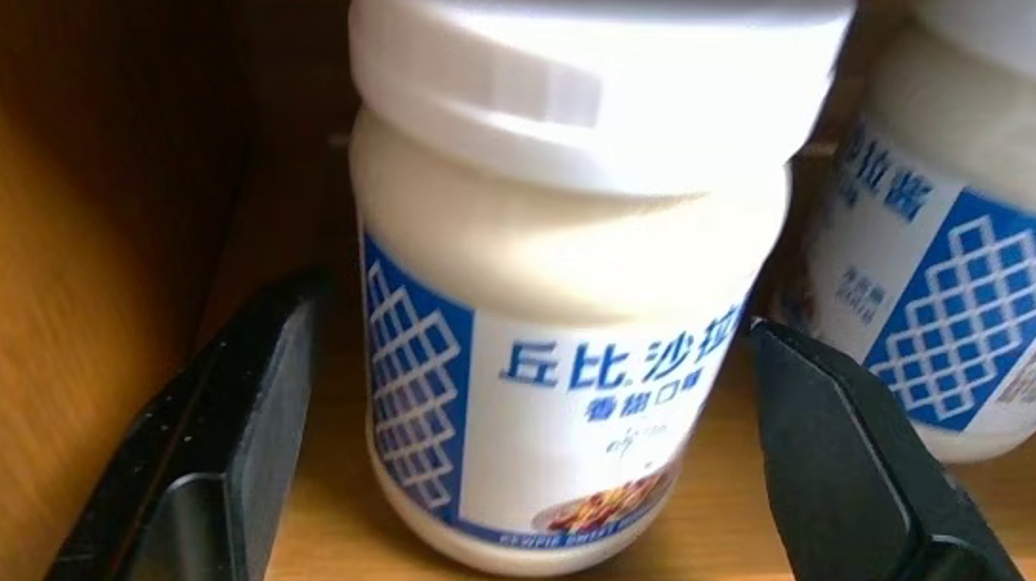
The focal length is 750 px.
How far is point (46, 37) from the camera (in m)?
0.099
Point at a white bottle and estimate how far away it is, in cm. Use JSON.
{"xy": [590, 63], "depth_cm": 6.5}
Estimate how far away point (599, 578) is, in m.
0.126
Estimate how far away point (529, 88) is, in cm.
6.7
